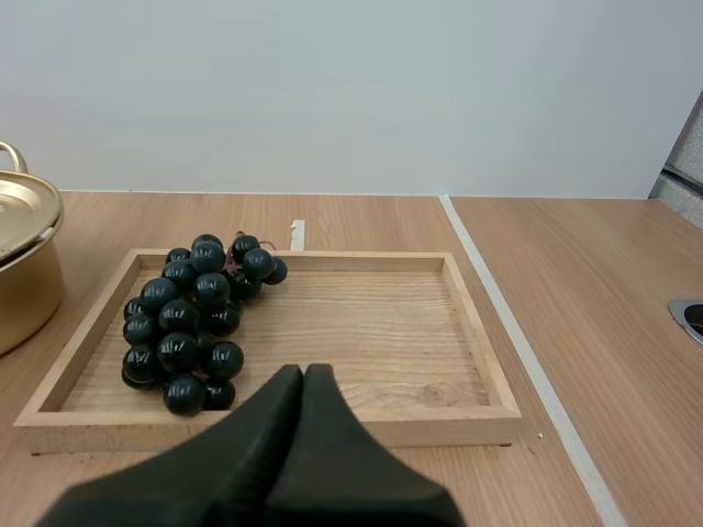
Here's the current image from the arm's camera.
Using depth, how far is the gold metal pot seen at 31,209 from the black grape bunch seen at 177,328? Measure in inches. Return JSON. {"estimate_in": 6.4}
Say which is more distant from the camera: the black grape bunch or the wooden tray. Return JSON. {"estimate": "wooden tray"}
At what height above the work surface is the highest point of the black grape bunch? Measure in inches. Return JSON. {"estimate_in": 2.7}
